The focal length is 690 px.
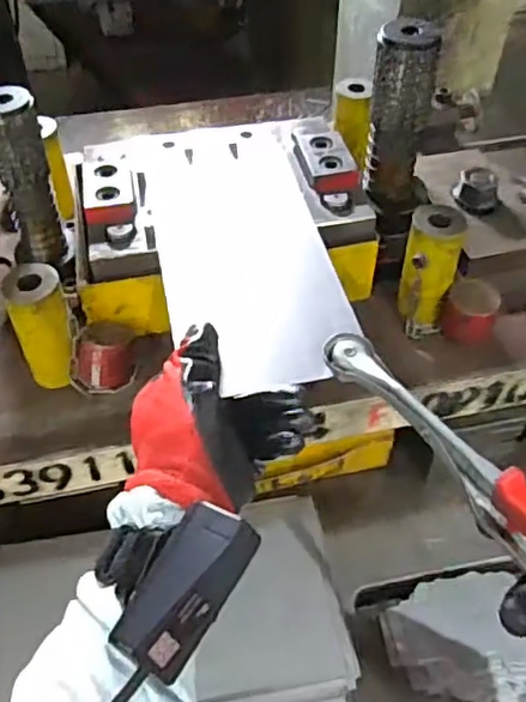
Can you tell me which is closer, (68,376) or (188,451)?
(188,451)

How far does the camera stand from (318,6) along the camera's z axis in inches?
68.65

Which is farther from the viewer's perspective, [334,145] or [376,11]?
[376,11]

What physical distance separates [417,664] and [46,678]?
0.288 metres

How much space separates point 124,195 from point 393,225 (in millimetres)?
232

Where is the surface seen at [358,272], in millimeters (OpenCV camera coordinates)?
(80, -66, 572)

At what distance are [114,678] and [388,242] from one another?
406 mm

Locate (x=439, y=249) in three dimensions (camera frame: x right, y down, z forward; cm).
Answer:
(12.9, -7.5, 50.5)

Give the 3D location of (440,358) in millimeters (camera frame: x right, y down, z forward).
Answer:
(140, 5, 553)

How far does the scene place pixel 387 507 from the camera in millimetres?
612

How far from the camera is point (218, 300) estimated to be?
476mm

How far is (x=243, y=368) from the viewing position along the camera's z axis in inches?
17.47

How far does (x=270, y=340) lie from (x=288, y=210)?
13.3 cm

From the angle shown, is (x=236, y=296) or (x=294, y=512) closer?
(x=236, y=296)

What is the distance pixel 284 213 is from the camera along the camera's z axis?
1.759 feet

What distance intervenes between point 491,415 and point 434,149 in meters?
0.309

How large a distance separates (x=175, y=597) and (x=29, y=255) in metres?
0.374

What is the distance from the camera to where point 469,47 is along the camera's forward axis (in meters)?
0.986

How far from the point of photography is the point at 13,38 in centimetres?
195.2

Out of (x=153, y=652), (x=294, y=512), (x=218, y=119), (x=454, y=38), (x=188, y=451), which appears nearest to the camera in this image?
(x=153, y=652)

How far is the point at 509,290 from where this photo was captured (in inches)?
23.92

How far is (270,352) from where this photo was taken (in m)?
0.453

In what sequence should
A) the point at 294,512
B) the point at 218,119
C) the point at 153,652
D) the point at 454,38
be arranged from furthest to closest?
1. the point at 218,119
2. the point at 454,38
3. the point at 294,512
4. the point at 153,652
